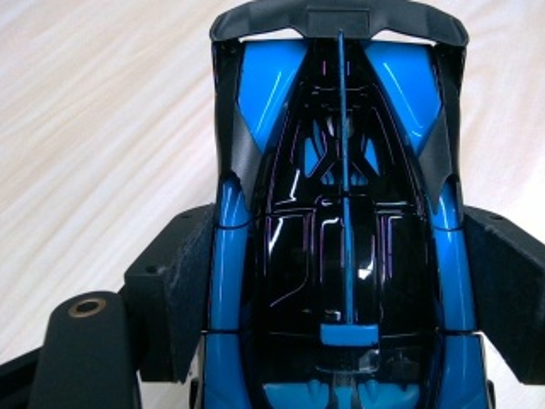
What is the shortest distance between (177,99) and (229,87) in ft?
0.447

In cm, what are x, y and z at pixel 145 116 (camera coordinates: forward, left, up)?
(21.5, 7.1, 4.9)

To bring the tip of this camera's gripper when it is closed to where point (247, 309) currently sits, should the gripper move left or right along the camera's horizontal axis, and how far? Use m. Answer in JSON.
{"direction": "left", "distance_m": 0.024}

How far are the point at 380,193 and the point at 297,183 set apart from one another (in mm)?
20

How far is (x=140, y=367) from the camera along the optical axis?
0.231 ft

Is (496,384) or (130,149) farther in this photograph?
(130,149)

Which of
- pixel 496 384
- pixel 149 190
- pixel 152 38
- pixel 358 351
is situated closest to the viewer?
pixel 358 351

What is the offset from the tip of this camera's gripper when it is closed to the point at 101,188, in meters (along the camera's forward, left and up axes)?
(0.085, 0.107, 0.016)

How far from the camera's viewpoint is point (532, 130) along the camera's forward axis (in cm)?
18.1

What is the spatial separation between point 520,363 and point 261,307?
52 millimetres

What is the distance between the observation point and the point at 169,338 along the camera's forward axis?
6.8cm

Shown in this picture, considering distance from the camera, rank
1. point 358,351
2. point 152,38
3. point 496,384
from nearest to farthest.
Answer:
point 358,351
point 496,384
point 152,38

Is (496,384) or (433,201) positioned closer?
(433,201)

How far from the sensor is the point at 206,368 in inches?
3.10

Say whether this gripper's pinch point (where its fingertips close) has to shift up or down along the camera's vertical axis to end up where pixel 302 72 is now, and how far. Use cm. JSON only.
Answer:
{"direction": "up", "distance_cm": 4.0}

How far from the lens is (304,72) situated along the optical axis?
91 mm

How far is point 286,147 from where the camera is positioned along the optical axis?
3.50 inches

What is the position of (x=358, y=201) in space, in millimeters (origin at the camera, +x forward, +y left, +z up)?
(81, -19, 1)

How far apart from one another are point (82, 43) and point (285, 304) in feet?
0.794

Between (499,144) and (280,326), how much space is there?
6.40 inches

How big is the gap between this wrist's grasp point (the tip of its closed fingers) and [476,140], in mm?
118

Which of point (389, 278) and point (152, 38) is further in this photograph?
point (152, 38)

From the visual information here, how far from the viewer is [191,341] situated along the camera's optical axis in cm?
7.7

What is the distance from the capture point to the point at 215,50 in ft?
0.306

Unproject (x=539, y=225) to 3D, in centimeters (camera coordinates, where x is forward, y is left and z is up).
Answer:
(16.0, -12.3, -1.0)

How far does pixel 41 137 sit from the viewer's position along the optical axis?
217 mm

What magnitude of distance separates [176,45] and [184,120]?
60 mm
